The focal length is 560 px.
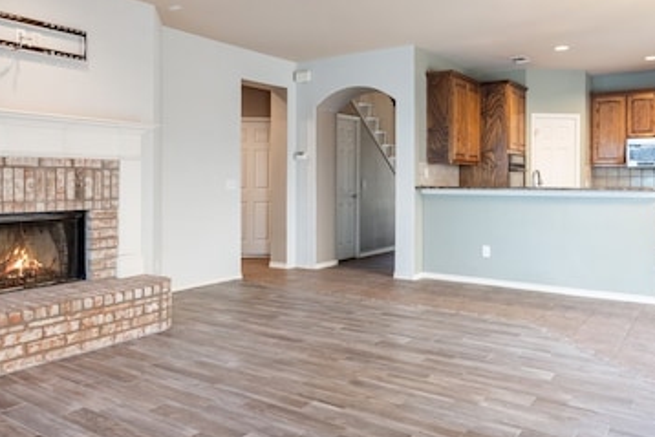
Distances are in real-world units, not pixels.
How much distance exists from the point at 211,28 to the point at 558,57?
4.41m

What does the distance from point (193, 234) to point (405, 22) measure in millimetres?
3116

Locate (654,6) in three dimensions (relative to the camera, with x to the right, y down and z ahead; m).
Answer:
(2.88, -1.88, 4.88)

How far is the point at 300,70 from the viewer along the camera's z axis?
720cm

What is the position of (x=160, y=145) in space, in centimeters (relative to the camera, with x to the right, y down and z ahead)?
(-164, -73, 544)

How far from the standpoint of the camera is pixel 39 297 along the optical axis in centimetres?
391

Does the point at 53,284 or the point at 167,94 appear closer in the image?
the point at 53,284

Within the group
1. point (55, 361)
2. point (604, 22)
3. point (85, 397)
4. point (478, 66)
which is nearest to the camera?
point (85, 397)

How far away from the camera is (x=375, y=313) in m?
5.06

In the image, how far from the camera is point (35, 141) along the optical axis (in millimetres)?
3963

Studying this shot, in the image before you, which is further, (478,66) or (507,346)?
(478,66)

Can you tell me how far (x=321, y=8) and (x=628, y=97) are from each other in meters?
5.41

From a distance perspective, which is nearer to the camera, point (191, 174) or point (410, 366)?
point (410, 366)

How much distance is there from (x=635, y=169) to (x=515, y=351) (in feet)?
18.7

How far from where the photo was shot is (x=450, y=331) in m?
4.48

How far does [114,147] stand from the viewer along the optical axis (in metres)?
4.50

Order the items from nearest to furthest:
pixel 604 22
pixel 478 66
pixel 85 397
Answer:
1. pixel 85 397
2. pixel 604 22
3. pixel 478 66

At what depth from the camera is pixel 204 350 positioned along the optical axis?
4.00 m

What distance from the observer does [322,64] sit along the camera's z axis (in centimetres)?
705

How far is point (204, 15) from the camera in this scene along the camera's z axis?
5.10m

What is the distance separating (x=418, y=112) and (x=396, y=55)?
717 mm

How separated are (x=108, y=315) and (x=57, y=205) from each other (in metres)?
0.92

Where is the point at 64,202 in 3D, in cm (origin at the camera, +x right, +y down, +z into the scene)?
(-200, -13, 424)
